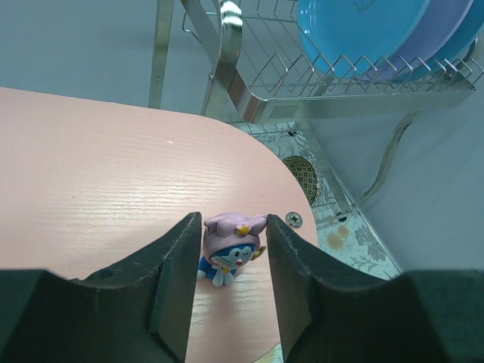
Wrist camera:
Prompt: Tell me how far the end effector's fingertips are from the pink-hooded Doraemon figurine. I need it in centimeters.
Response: about 1.4 cm

